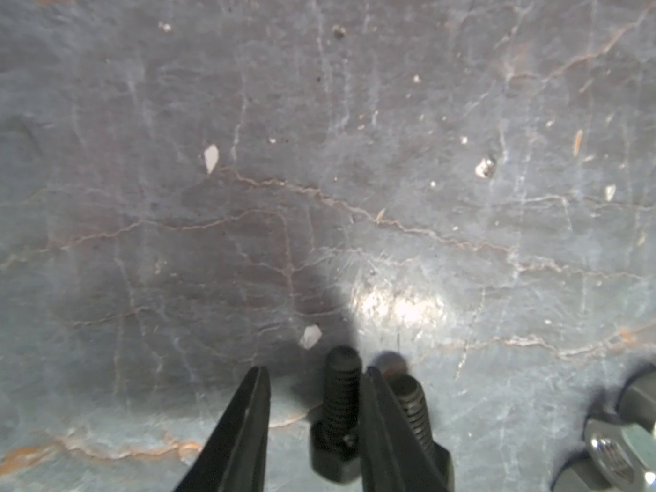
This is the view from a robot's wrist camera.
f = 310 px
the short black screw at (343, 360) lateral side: Right
